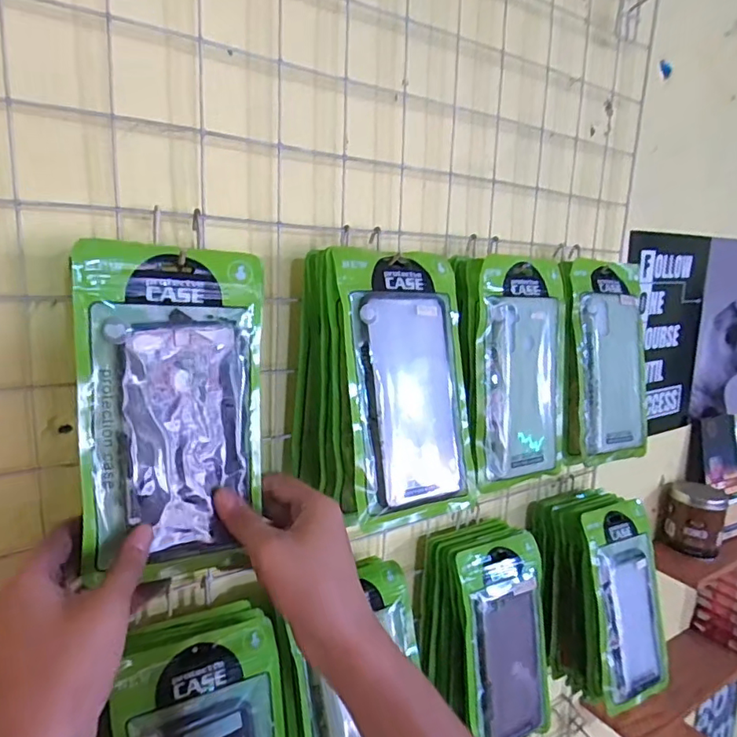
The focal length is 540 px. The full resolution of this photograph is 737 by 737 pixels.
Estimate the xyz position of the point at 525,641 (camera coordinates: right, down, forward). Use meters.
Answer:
(0.164, 0.285, 0.563)

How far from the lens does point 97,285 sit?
31.9 cm

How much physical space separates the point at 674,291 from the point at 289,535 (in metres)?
0.677

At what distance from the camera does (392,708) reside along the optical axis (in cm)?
29.7

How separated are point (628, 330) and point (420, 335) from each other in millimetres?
272

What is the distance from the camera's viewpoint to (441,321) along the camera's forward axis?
0.434m

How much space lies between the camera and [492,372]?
478mm

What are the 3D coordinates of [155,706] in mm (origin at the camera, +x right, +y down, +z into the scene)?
(-143, 227, 362)

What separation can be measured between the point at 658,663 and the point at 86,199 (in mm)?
738

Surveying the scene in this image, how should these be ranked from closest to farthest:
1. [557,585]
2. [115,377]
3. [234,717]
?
[115,377]
[234,717]
[557,585]

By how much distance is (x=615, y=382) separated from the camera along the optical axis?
21.85 inches

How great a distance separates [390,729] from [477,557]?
0.260 meters

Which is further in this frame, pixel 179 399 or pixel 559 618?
pixel 559 618

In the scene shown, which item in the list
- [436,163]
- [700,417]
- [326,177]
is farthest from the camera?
[700,417]

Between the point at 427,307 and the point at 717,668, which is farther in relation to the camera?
the point at 717,668

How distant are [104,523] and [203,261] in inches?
6.89

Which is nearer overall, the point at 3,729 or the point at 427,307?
the point at 3,729

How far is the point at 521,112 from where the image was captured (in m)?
0.545

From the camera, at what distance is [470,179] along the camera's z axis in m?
0.528

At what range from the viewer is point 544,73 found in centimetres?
52.9

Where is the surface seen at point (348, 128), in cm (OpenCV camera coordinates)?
(-1.7, -20.3, 45.6)

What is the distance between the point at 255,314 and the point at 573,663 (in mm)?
553

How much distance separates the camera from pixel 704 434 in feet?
2.826
